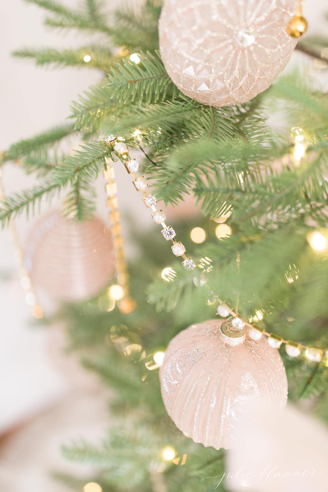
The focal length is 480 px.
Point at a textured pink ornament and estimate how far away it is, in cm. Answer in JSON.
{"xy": [217, 382], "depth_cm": 29.0}
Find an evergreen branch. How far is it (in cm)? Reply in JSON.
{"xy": [70, 57], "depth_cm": 37.6}
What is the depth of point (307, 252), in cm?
26.6
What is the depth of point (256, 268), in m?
0.246
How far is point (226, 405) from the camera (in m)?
0.287
